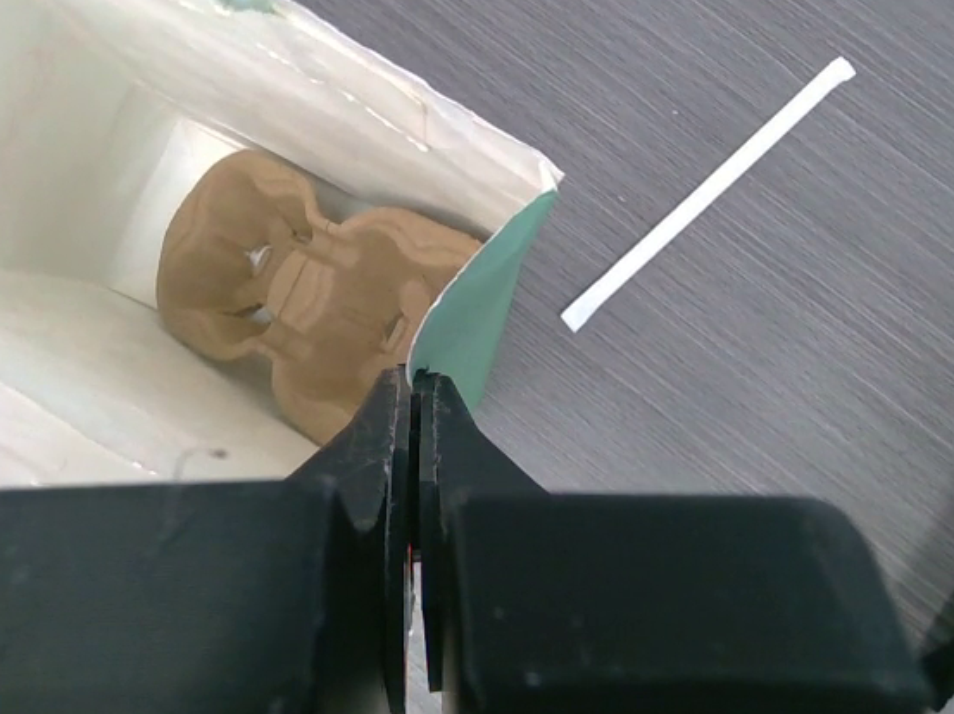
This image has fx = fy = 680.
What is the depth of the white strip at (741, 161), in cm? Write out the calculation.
Real size ~ 23.8 cm
Edges: (567, 322), (847, 64)
Apparent size = sqrt((847 - 567)**2 + (322 - 64)**2) = 381 px
Depth = focal length * real size / apparent size = 680 * 23.8 / 381 = 42.5 cm
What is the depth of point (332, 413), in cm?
29.8
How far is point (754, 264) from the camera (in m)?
0.40
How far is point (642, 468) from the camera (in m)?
0.39
